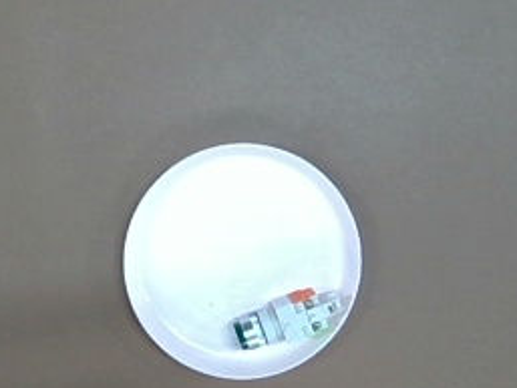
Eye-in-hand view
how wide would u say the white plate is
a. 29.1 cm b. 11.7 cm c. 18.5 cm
c.
